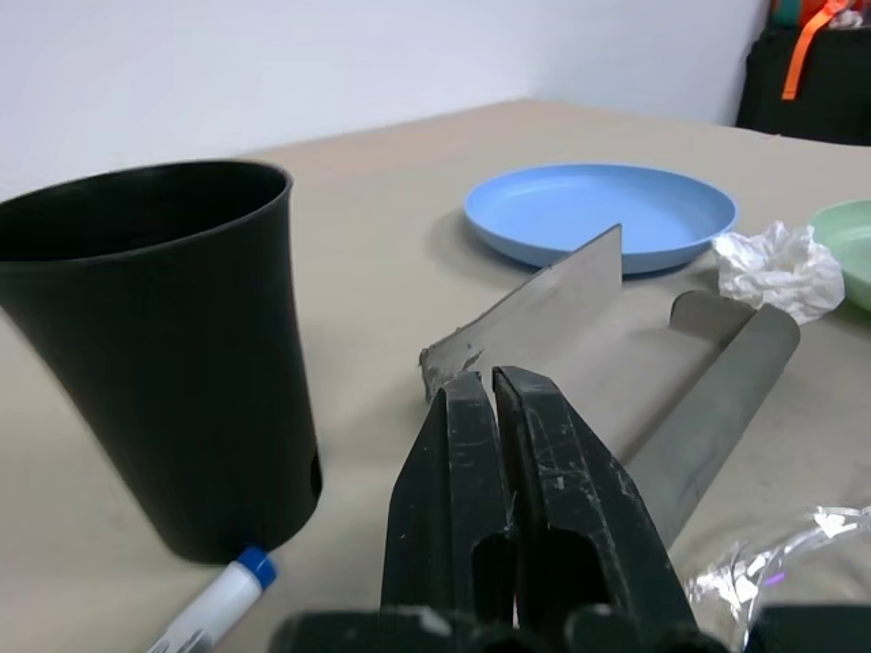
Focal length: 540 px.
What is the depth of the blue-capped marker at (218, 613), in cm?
15.6
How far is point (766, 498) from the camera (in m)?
0.184
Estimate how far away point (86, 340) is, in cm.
11.3
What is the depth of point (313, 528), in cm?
18.2
